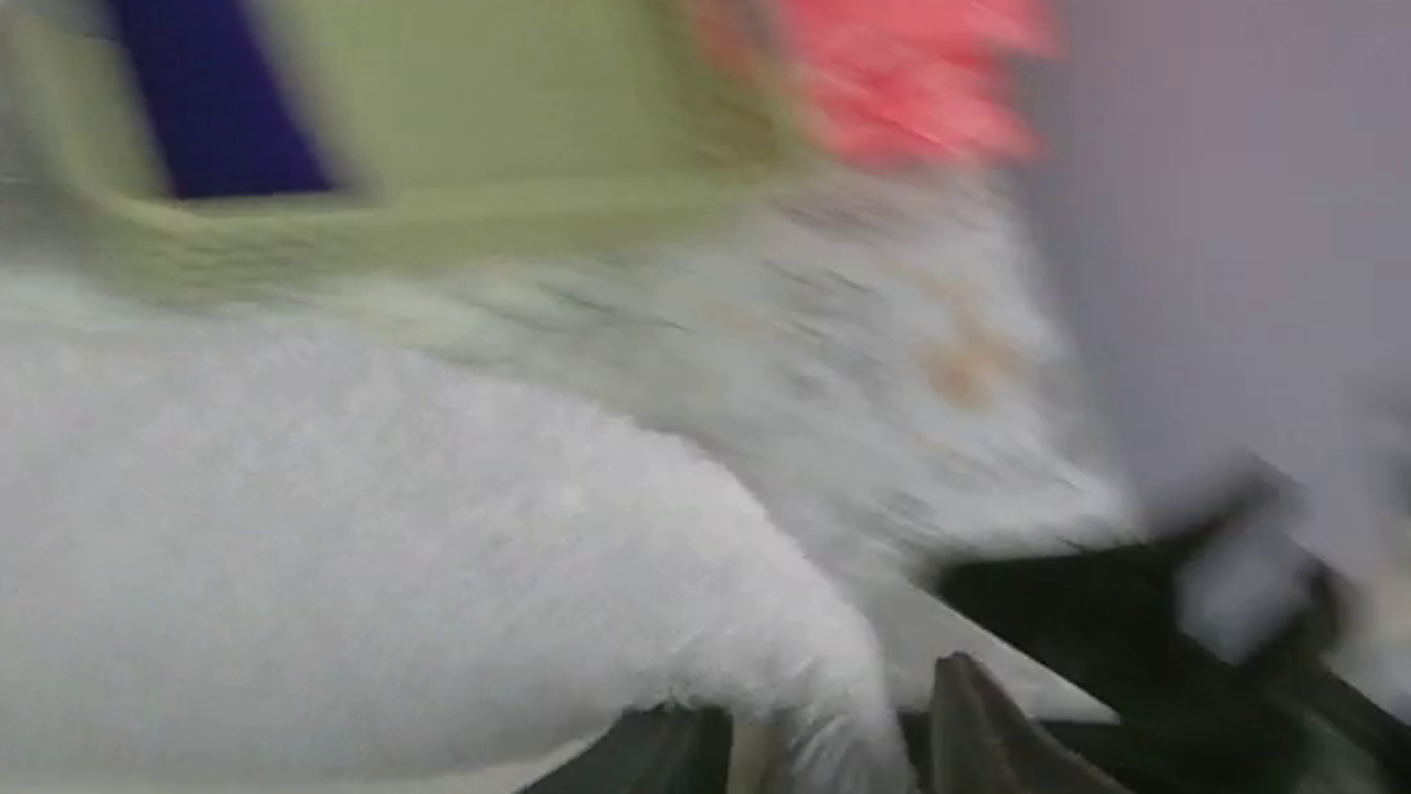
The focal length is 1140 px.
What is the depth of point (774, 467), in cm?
56.8
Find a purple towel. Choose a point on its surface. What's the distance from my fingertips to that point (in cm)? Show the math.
Where the fingertips would meet: at (829, 674), depth: about 14.9 cm
Purple towel: at (239, 149), depth: about 39.5 cm
Forward = object depth - fingertip depth = 39.5 - 14.9 = 24.6 cm
Right of the fingertips: about -21.1 cm
Down from the fingertips: about -15.0 cm
Straight-line distance = sqrt(forward^2 + right^2 + down^2) = sqrt(24.6^2 + (-21.1)^2 + (-15.0)^2) = 35.7 cm
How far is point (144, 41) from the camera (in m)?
0.398
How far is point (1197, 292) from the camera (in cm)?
76.0
